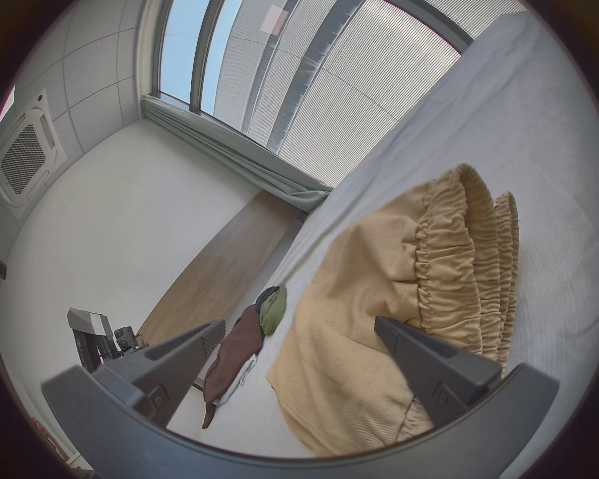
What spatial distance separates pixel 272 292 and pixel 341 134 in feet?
3.247

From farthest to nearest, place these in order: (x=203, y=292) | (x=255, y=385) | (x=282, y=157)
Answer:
(x=282, y=157)
(x=203, y=292)
(x=255, y=385)

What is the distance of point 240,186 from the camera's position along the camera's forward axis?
1.344 m

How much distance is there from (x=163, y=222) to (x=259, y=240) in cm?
73.5

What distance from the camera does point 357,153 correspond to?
0.938 meters

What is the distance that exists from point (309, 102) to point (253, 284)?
1.220m

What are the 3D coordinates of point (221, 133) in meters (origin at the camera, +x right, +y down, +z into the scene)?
(-0.636, -0.876, 1.104)

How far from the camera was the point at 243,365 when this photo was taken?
346 mm

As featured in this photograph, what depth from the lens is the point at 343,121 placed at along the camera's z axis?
33.01 inches

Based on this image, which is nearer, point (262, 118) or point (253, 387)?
point (253, 387)

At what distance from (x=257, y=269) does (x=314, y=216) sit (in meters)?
0.522

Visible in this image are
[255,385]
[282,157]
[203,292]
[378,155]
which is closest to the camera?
[255,385]

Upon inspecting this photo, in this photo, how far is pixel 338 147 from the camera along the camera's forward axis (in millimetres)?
964

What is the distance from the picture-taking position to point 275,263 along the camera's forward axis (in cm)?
113.1

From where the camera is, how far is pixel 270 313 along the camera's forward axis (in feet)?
1.320

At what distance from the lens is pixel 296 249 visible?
2.776ft

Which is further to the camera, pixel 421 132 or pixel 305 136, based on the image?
pixel 305 136

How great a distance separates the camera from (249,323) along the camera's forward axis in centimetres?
46.8

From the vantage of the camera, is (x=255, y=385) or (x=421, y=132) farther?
(x=421, y=132)

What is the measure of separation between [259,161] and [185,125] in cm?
92.0

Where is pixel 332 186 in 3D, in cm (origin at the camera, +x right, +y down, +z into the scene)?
(25.1, -40.9, 118.1)

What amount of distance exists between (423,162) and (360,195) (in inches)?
8.60

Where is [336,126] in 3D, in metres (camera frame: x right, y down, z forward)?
(0.237, -0.709, 0.874)
